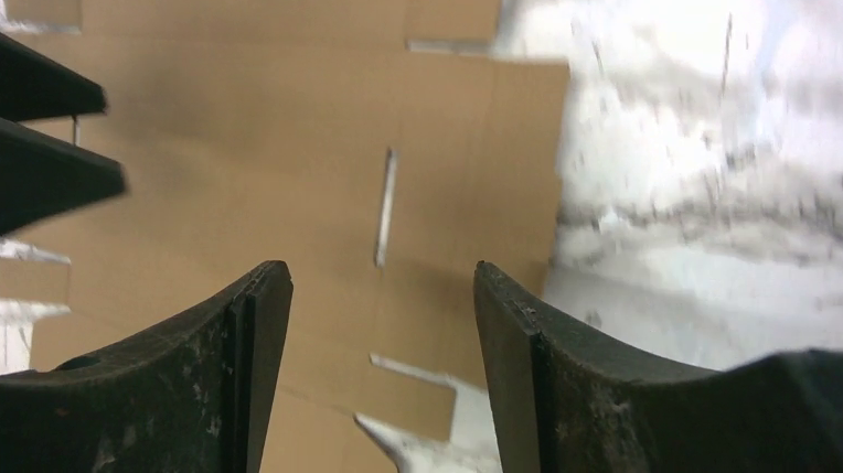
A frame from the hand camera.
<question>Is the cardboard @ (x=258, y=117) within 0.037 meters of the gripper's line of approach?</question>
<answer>No.</answer>
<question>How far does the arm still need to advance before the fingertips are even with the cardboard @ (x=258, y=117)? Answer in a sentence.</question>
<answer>Projected onto the approach axis, the distance from the fingertips to the cardboard @ (x=258, y=117) comes to 9.5 centimeters.</answer>
